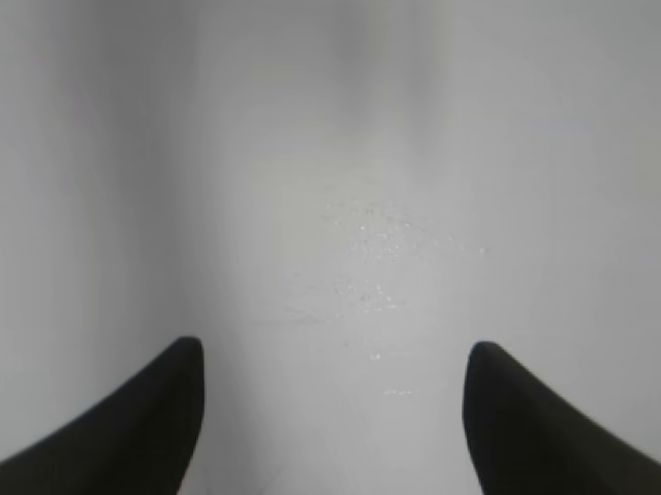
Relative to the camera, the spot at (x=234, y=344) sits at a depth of 11 in.
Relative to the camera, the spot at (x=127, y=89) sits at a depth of 10 in.
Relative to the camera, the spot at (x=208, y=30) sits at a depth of 9 in.
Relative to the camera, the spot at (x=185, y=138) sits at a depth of 10 in.
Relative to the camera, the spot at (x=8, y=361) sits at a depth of 11 in.
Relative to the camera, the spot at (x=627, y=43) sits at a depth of 10 in.
